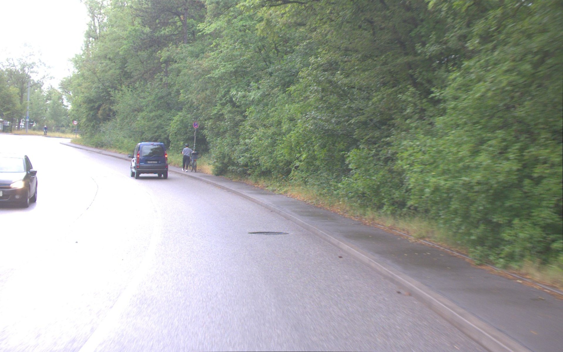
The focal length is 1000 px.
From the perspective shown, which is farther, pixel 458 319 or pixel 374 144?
pixel 374 144

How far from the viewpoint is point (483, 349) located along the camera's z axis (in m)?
8.27

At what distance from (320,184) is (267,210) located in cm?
589

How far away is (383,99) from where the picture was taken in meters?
27.4

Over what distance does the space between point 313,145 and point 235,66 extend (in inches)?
680

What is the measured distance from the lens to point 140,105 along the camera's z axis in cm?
7833

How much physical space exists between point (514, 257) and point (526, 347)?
509 centimetres

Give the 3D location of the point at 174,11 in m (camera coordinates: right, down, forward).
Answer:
(-6.59, -9.96, 62.76)

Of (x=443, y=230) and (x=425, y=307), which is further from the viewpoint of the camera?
(x=443, y=230)

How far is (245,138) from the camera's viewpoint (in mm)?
45060

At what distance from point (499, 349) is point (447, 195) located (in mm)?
6677

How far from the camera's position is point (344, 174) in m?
29.4

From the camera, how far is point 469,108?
14.4 metres

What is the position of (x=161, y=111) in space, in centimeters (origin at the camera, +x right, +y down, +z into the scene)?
(-868, -444, 7370)

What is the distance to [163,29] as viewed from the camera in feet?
208

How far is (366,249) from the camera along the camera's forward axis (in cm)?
1608

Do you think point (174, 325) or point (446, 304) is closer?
point (174, 325)

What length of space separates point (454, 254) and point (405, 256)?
93 centimetres

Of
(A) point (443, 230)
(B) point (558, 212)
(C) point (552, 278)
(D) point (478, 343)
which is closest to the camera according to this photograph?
(D) point (478, 343)

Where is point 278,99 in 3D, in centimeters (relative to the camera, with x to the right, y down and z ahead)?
(-5, -280, 3861)

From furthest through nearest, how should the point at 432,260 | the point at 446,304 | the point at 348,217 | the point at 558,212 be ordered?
the point at 348,217, the point at 432,260, the point at 558,212, the point at 446,304

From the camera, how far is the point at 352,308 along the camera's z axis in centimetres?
1064

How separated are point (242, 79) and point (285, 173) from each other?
41.4 ft
